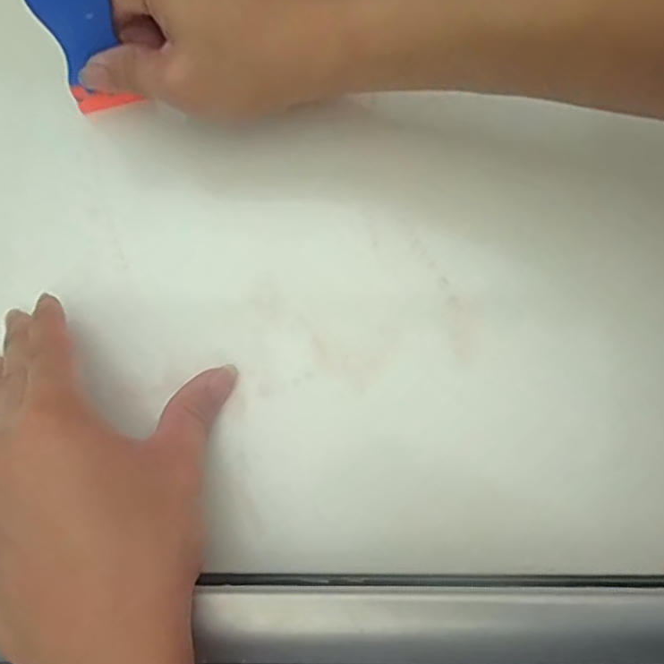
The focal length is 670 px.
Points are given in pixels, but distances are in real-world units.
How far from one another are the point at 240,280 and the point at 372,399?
0.09m

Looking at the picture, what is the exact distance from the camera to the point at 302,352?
13.06 inches

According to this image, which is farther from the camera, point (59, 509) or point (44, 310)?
point (44, 310)

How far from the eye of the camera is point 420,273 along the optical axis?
0.34 metres

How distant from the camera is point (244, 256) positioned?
0.35 metres

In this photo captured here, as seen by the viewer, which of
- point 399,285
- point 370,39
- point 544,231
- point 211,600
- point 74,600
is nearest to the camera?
point 74,600

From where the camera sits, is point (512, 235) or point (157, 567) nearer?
point (157, 567)

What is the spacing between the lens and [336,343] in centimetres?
33.3

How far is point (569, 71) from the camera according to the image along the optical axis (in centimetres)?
28.8

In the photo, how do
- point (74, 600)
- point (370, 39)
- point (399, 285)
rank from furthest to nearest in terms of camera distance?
point (399, 285) → point (370, 39) → point (74, 600)

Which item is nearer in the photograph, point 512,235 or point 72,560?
point 72,560

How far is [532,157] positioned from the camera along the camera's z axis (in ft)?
1.28

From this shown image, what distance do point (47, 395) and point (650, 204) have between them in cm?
32.3

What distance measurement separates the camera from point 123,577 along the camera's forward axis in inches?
8.98

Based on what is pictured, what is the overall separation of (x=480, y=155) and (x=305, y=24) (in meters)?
0.13

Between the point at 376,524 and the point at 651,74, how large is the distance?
0.22 metres

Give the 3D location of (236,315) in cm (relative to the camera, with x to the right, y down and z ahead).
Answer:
(-4.8, -0.8, 34.0)

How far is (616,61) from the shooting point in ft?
0.91

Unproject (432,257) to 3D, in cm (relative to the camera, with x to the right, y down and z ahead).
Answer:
(5.0, -3.7, 34.1)

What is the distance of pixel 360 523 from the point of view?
0.31 metres

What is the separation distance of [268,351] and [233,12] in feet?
0.50

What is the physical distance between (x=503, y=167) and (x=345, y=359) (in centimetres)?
14.9

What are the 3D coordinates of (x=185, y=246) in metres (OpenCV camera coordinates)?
(-0.077, -0.044, 0.354)
